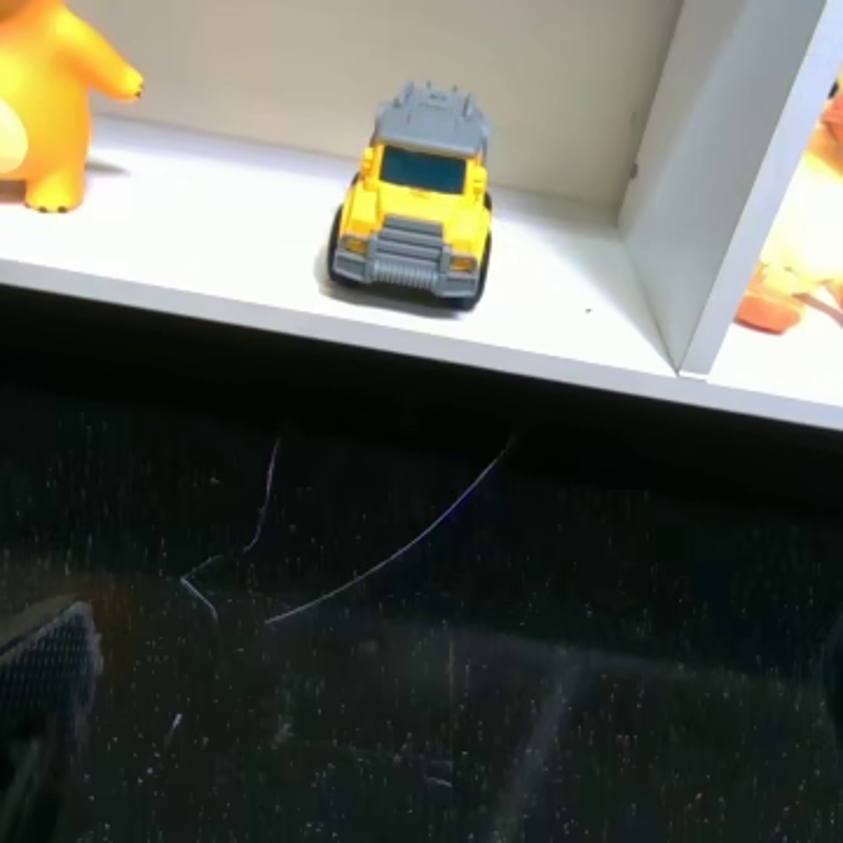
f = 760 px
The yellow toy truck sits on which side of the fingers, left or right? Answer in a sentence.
It's left for the yellow toy truck.
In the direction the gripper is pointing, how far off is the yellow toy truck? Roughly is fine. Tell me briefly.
About 21 cm.
